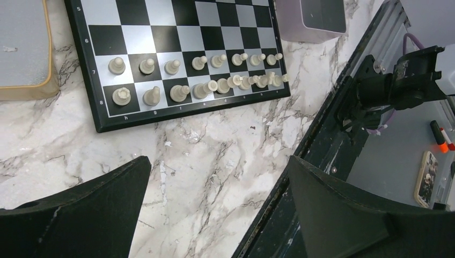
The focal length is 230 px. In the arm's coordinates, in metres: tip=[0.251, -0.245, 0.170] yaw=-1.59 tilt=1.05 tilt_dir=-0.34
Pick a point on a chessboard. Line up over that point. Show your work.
Chessboard: pixel (179, 32)
Spot straight below the gripper: (160, 158)
Error right in the image ≈ 0.013 m
Error up in the image ≈ 0.153 m
Image right, in the arm's axes = (cos(yaw), sin(yaw)) = (cos(-1.59), sin(-1.59)) = (-0.019, -1.000)
Image up, in the arm's axes = (-sin(yaw), cos(yaw)) = (1.000, -0.019)
Move = error right × image right + error up × image up = 0.013 × (-0.019, -1.000) + 0.153 × (1.000, -0.019) = (0.153, -0.016) m
Target = tip + move = (0.251, -0.245) + (0.153, -0.016) = (0.404, -0.261) m
Distance to move = √(0.153² + (-0.016)²) = 0.154 m
Already lined up (within 0.02 m)? 0.154 ≥ 0.02, so no
